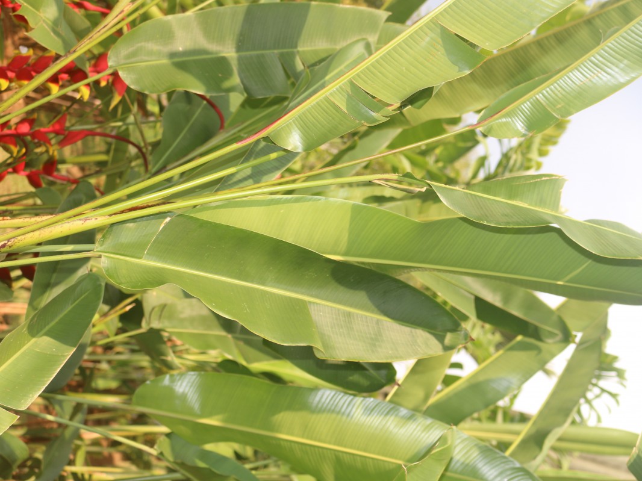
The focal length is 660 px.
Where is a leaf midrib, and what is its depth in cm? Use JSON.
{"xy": [270, 289], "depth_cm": 121.6}
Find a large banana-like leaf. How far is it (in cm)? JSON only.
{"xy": [444, 247], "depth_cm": 128.3}
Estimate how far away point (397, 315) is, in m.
1.266
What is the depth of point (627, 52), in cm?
120.3
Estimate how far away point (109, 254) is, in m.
1.162
